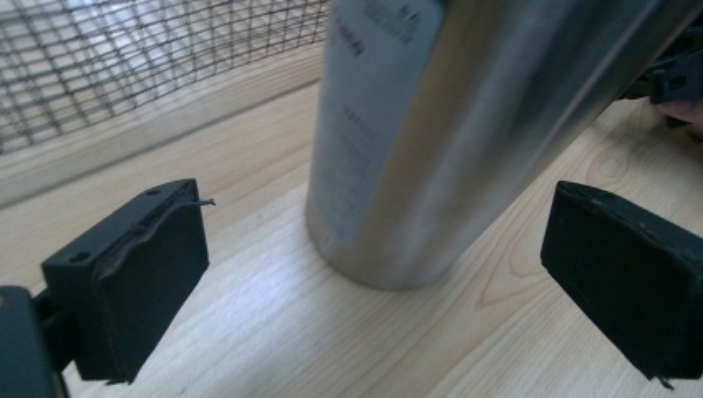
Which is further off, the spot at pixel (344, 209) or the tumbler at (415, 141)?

The spot at pixel (344, 209) sits farther back.

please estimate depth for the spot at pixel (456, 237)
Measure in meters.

Estimated at 0.138 m.

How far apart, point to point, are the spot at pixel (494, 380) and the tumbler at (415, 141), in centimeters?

Roughly 12.8 cm in a straight line.

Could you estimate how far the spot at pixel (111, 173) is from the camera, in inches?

Maybe 7.6 in.

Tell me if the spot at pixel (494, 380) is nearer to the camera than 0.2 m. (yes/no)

Yes.

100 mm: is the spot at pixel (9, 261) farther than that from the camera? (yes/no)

Yes.

